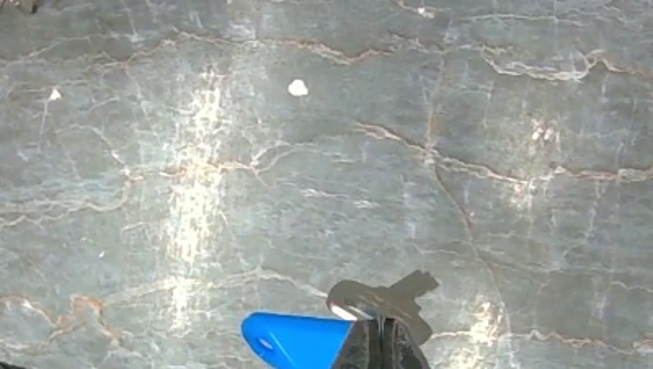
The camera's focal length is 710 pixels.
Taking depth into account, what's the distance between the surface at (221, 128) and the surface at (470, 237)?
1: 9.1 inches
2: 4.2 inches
2
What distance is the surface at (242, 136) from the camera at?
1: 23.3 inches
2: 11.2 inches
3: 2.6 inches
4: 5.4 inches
2
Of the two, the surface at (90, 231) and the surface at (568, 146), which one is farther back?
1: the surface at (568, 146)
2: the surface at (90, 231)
2
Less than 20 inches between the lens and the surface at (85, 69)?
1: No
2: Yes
2
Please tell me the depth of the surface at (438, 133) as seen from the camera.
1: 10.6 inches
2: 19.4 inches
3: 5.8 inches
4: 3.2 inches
1
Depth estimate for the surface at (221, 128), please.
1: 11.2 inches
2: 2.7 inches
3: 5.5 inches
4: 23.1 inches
1
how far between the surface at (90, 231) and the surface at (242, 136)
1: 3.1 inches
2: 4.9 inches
1
